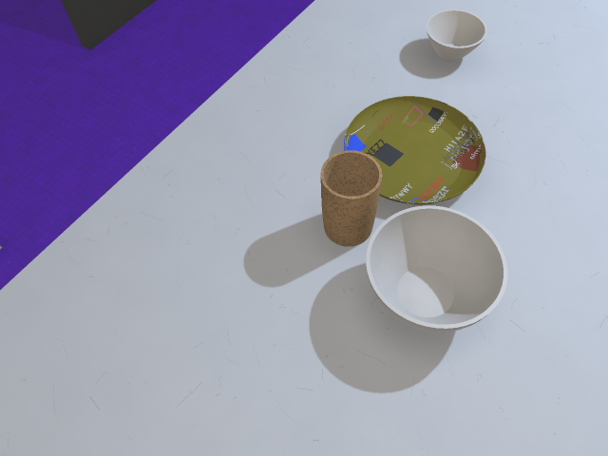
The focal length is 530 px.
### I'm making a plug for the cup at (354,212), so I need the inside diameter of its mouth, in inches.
~2.1 inches

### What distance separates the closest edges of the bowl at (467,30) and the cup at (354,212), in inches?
~9.9 inches

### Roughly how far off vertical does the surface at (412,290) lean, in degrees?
~90 degrees

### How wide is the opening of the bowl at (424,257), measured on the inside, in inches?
~4.8 inches

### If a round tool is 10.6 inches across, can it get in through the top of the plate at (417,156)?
no

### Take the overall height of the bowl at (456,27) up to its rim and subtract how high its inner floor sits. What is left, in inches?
~1.5 inches

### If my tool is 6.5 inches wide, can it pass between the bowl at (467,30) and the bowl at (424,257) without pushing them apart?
yes

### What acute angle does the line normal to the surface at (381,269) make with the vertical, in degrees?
~58 degrees

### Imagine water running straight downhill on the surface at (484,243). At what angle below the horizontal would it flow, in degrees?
~76 degrees

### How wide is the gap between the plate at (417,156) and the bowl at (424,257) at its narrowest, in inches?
~1.7 inches

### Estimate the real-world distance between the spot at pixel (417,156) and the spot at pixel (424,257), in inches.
~5.7 inches

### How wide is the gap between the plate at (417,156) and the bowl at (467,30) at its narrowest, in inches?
~3.2 inches

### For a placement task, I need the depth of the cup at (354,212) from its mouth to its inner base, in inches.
~3.5 inches

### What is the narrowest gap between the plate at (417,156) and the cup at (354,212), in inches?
~0.6 inches

